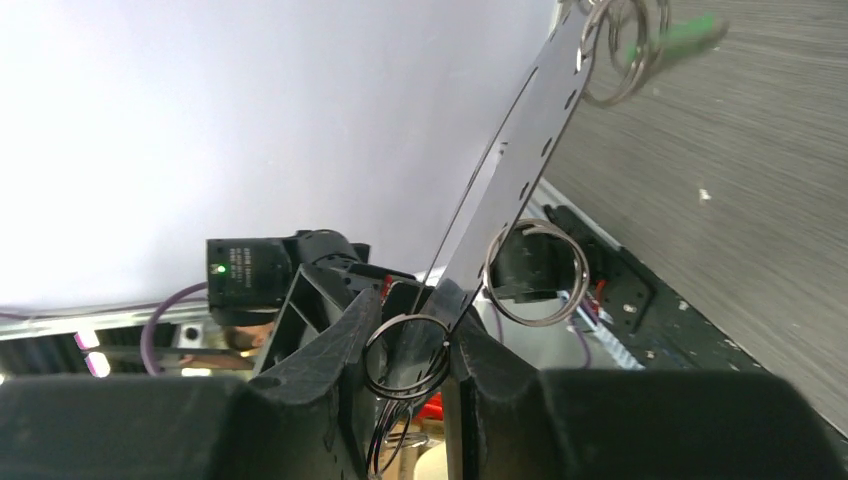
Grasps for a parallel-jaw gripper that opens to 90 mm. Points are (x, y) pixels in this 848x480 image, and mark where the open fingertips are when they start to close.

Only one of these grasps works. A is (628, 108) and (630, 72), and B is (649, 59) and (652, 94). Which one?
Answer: A

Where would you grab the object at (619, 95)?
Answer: [[628, 69], [641, 106]]

